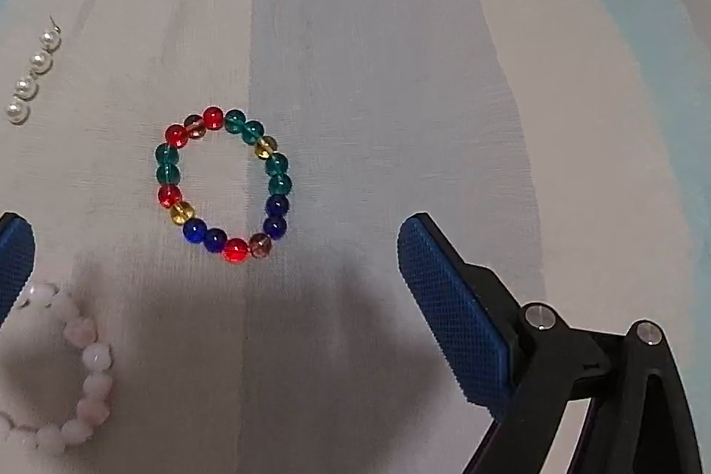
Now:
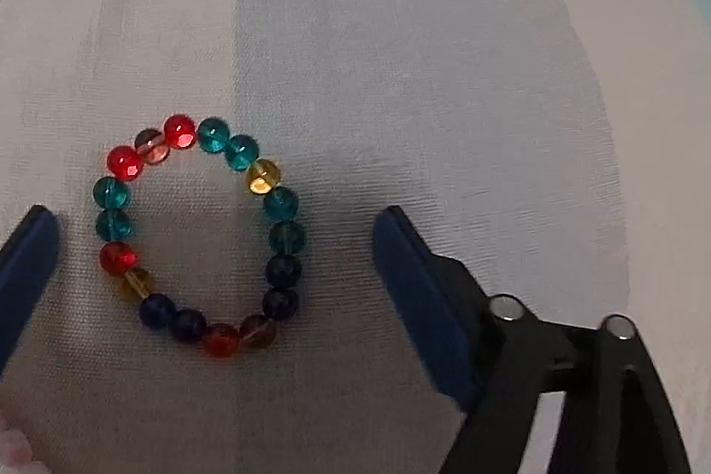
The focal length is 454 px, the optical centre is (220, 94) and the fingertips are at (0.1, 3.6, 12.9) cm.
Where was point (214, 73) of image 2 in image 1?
[235, 85]
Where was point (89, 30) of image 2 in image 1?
[154, 53]
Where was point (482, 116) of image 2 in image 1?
[417, 120]
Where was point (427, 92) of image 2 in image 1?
[377, 102]
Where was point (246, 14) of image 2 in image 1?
[257, 47]
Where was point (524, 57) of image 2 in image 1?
[454, 82]
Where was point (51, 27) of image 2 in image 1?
[124, 48]
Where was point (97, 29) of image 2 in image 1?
[158, 51]
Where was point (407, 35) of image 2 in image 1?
[366, 65]
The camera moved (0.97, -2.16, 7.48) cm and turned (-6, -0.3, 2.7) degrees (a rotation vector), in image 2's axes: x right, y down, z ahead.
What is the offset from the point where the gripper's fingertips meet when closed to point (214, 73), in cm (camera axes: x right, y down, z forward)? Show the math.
Same point in image 1: (235, 85)
Lens distortion: small
With the camera's turn undone = (235, 85) rotated by (6, 0.3, -2.7) degrees = (236, 36)
Disparity in y = 36 − 73 = -37 px
Pixels from centre = 36 − 94 = -58 px
Depth = (focal length × move down − pixels from centre × move ahead) / disparity = (454 × (-2.16) − (-58) × 7.48) / (-37) = (-980.64 − (-433.84)) / (-37) = -546.8 / (-37) = 14.8 cm
Right of the camera = (x − centre x) × depth / focal length = (214 − 220) × 14.8 / 454 = -0.2 cm
Down from the camera = (y − centre y) × depth / focal length = (73 − 94) × 14.8 / 454 = -0.7 cm
From the fingertips = (right, down, depth) − fingertips = (-0.2, -0.7, 14.8) − (0.1, 3.6, 12.9) = (-0.3, -4.3, 1.9) cm
Between the fingers? no
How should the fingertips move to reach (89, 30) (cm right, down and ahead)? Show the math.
Same point in image 1: (154, 53)
Lens distortion: small
With the camera's turn undone = (154, 53) rotated by (6, 0.3, -2.7) degrees = (152, 8)
Disparity in x = 152 − 89 = 63 px
Pixels from centre = 152 − 220 = -68 px
Depth = (focal length × move right − pixels from centre × move ahead) / disparity = (454 × 0.97 − (-68) × 7.48) / 63 = (440.38 − (-508.64)) / 63 = 949.02 / 63 = 15.1 cm
Right of the camera ≈ -4.5 cm
Down from the camera ≈ -2.2 cm
From the fingertips = (right, down, depth) − fingertips = (-4.5, -2.2, 15.1) − (0.1, 3.6, 12.9) = (-4.6, -5.8, 2.2) cm
Between the fingers? no
